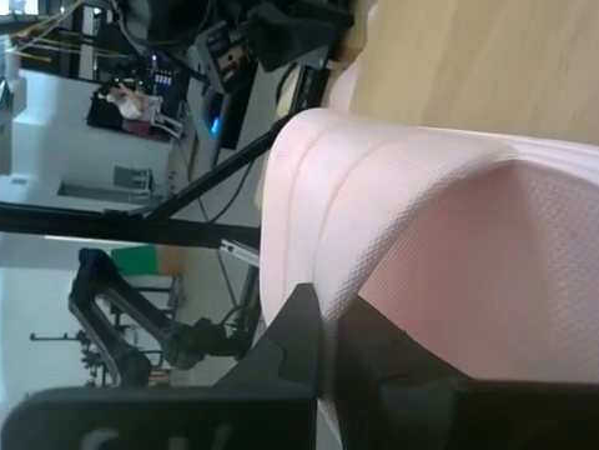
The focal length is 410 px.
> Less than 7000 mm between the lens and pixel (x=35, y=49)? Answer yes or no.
yes
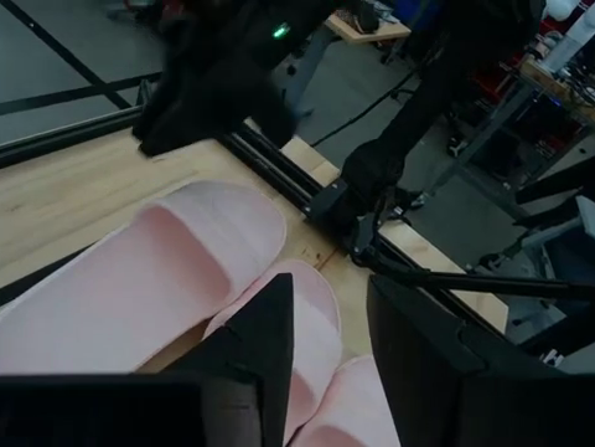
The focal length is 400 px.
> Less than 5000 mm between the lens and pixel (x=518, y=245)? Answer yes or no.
yes
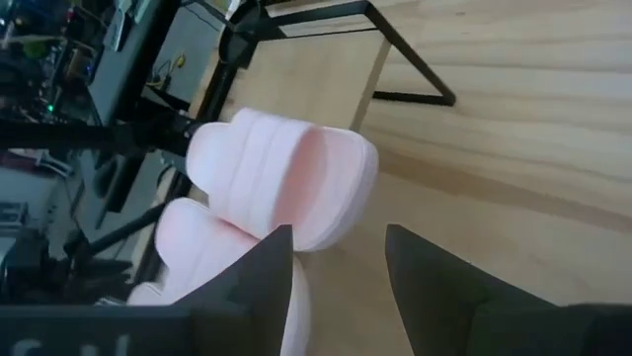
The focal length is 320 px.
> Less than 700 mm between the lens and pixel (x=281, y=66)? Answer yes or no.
yes
